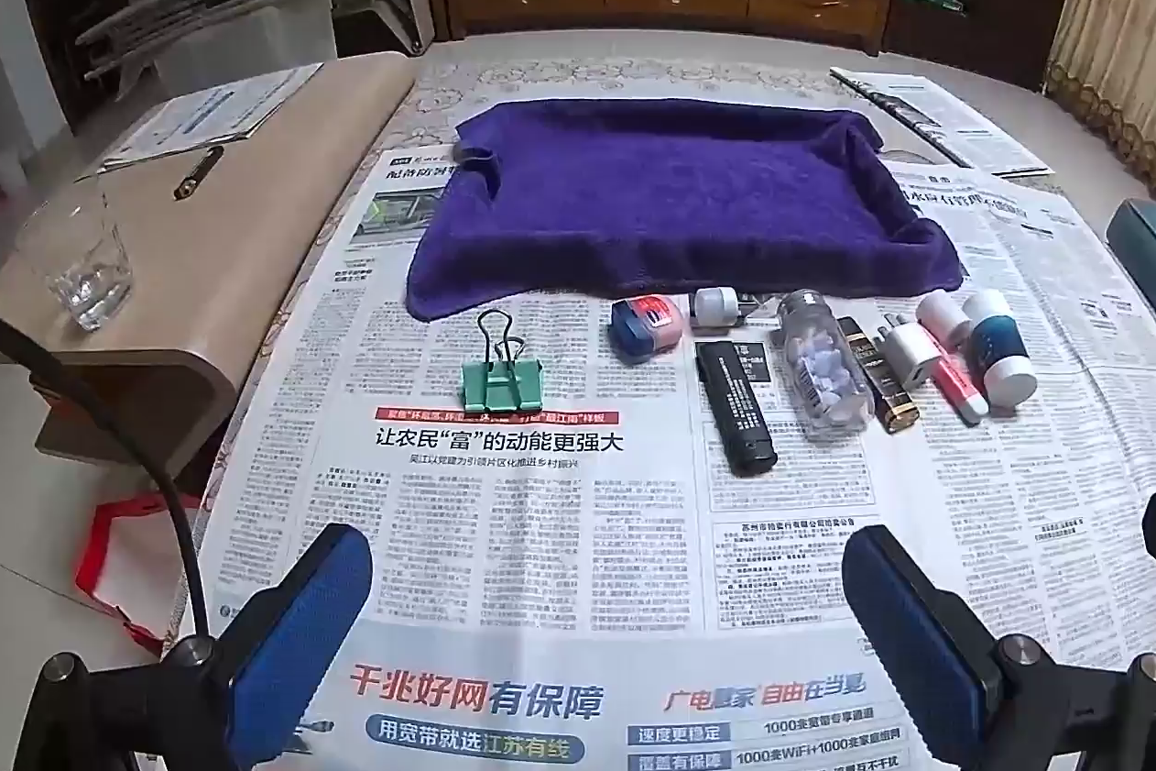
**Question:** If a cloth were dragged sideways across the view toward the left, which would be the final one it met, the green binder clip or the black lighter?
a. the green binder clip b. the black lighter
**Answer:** a. the green binder clip

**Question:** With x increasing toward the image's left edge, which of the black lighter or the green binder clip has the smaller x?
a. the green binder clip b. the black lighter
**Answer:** b. the black lighter

